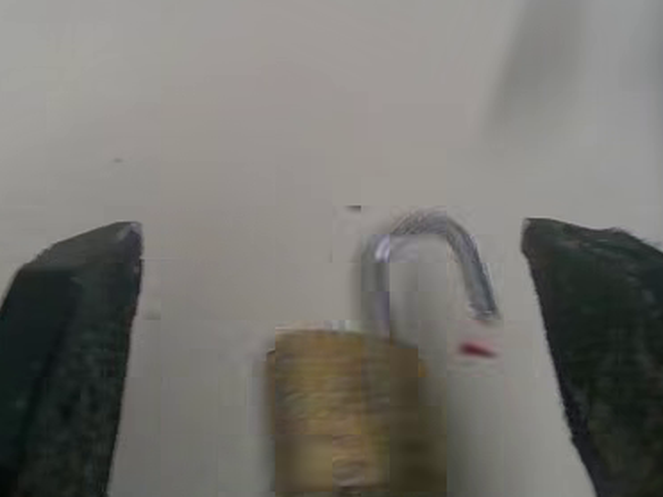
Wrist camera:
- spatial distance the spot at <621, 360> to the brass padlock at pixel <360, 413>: 4.7 cm
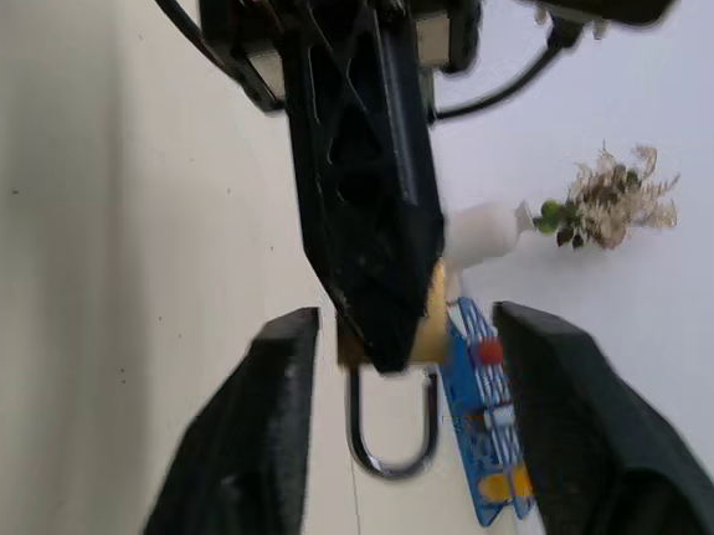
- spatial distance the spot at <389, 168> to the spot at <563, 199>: 76.6 cm
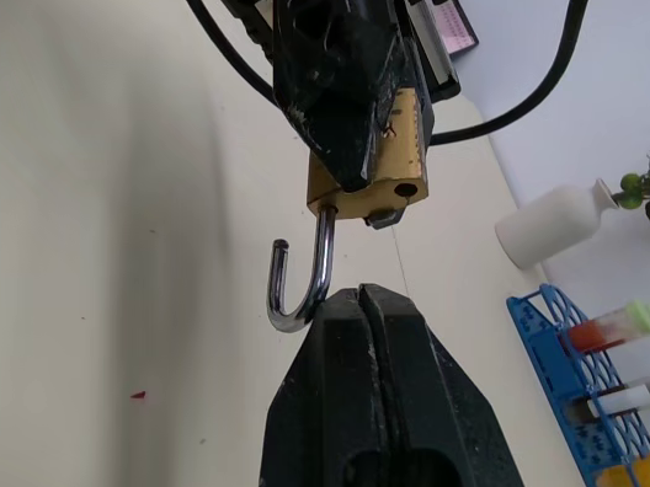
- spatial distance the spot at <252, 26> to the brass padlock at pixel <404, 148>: 7.5 cm
